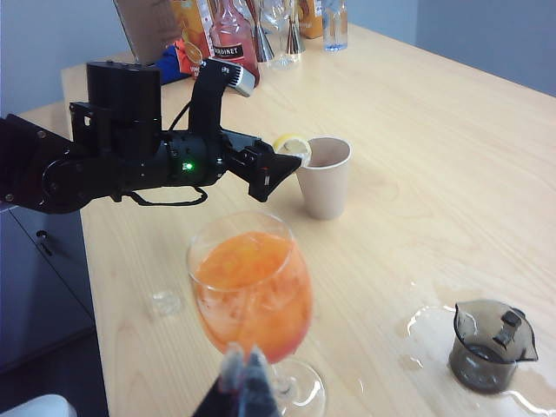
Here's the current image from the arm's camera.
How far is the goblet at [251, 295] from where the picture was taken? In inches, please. The picture puts the goblet at [251, 295] at a depth of 8.7 inches.
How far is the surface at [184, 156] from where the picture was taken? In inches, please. The picture puts the surface at [184, 156] at a depth of 14.9 inches.
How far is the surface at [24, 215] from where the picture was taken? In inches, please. The picture puts the surface at [24, 215] at a depth of 39.0 inches.
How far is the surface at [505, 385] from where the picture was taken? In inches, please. The picture puts the surface at [505, 385] at a depth of 13.0 inches.
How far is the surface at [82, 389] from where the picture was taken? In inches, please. The picture puts the surface at [82, 389] at a depth of 45.9 inches.
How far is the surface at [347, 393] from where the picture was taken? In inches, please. The picture puts the surface at [347, 393] at a depth of 13.9 inches.
